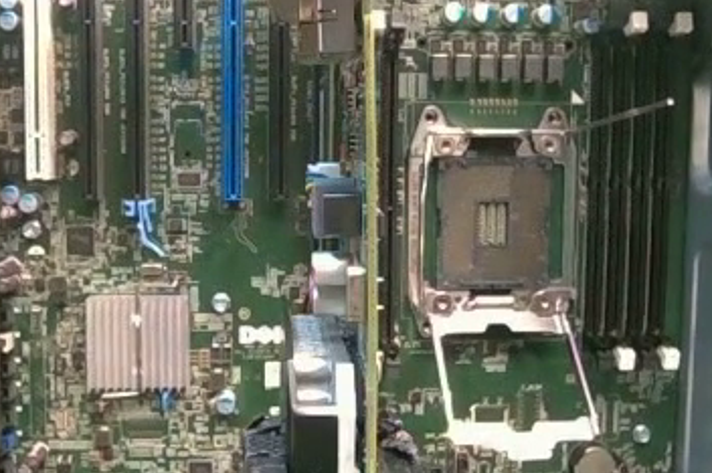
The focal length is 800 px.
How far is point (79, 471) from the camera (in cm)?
35.6
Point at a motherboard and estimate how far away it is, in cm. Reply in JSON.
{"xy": [170, 142], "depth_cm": 34.8}
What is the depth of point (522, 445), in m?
0.313
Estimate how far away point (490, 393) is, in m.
0.365
